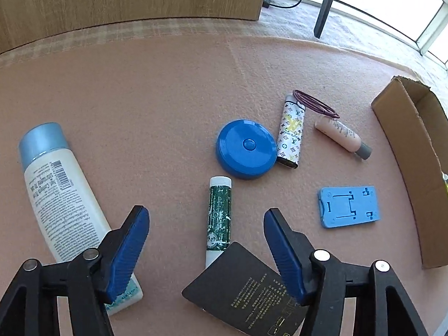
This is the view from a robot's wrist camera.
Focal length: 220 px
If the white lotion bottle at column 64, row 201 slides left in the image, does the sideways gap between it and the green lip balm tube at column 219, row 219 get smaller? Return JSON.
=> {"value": "no"}
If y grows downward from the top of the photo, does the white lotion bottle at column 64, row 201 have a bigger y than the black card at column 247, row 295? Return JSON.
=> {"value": "no"}
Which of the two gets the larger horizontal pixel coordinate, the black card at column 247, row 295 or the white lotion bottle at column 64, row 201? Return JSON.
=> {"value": "the black card"}
